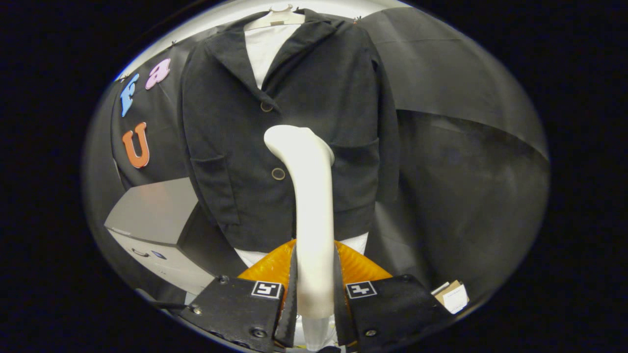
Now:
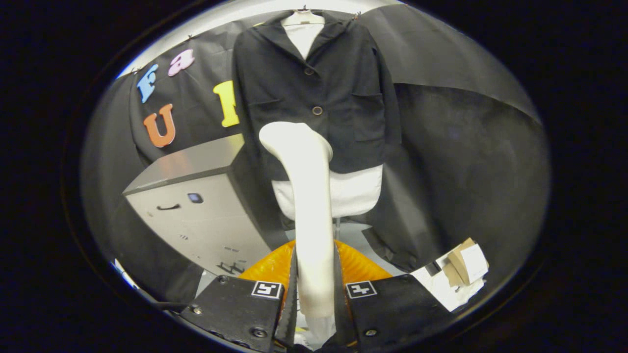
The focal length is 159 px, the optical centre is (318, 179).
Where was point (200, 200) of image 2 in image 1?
[167, 259]
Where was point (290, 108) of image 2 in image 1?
[240, 169]
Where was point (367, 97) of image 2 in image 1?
[355, 149]
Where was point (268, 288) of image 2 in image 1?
on the gripper
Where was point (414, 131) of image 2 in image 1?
[412, 169]
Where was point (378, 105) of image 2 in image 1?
[371, 159]
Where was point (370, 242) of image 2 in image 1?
hidden
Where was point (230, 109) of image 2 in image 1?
hidden
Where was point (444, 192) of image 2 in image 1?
[437, 237]
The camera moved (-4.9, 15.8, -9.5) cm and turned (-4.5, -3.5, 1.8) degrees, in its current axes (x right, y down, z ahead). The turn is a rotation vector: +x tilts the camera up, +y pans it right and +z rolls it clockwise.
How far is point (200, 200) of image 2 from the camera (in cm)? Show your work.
Match in image 1: (167, 259)
Lens distortion: too large to triangulate
Depth ~ 31.4 cm
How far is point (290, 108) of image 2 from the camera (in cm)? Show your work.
Match in image 1: (240, 169)
Lens distortion: too large to triangulate
Depth ~ 33.5 cm
